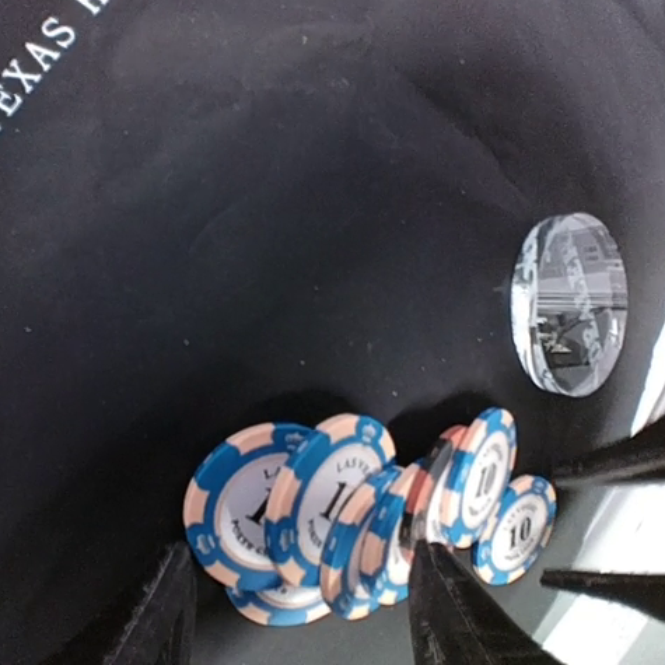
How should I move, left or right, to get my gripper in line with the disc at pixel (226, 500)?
left

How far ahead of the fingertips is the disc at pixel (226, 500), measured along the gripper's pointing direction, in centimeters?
~0.5 cm

